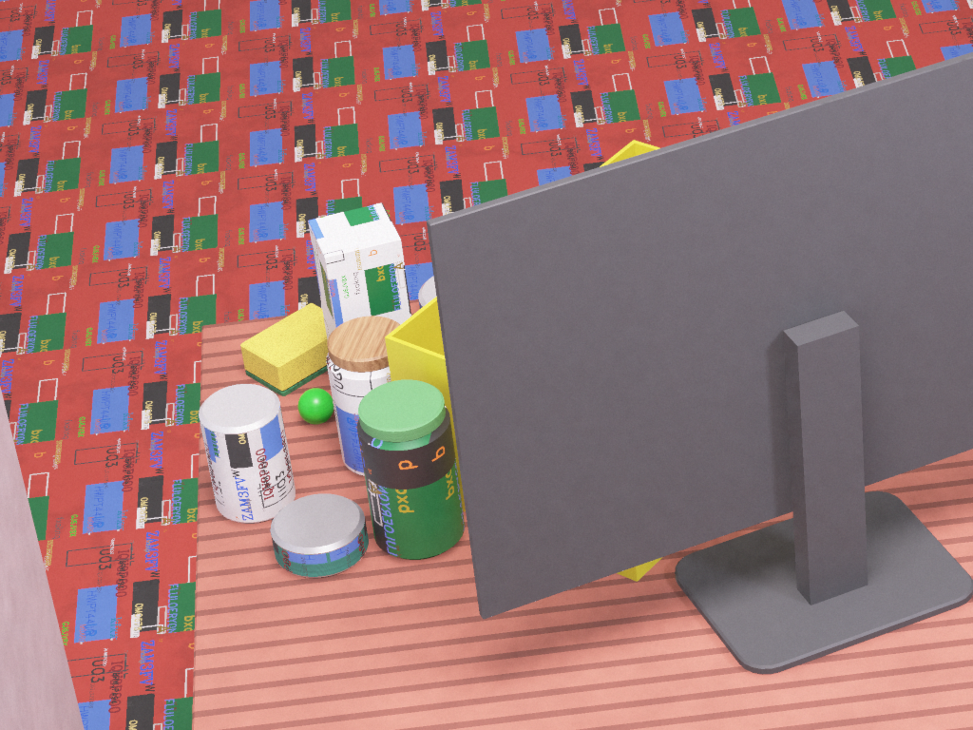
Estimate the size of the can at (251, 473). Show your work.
Real size ≈ 12.7 cm
Edge pixels: (234, 385), (261, 522)
Apparent size = √((261 - 234)² + (522 - 385)²) = 140 px
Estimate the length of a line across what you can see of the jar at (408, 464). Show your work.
Real size ≈ 16.1 cm
Edge pixels: (397, 380), (422, 558)
Apparent size = √((422 - 397)² + (558 - 380)²) = 180 px
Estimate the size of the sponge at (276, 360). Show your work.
Real size ≈ 8.5 cm
Edge pixels: (251, 376), (325, 333)
Apparent size = √((325 - 251)² + (376 - 333)²) = 86 px
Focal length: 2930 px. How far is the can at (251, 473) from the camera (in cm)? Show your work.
Depth = focal length × real size / apparent size = 2930 × 12.7 / 140 = 265.8 cm
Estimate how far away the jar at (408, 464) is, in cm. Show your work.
Depth = focal length × real size / apparent size = 2930 × 16.1 / 180 = 262.1 cm
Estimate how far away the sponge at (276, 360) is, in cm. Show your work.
Depth = focal length × real size / apparent size = 2930 × 8.5 / 86 = 289.6 cm
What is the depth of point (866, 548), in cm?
247.5
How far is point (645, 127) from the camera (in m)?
4.723
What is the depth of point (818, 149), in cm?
227.0
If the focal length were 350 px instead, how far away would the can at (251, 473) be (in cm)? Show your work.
Depth = focal length × real size / apparent size = 350 × 12.7 / 140 = 31.8 cm
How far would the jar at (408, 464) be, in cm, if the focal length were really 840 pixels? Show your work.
Depth = focal length × real size / apparent size = 840 × 16.1 / 180 = 75.1 cm
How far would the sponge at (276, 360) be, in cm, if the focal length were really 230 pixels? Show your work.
Depth = focal length × real size / apparent size = 230 × 8.5 / 86 = 22.7 cm
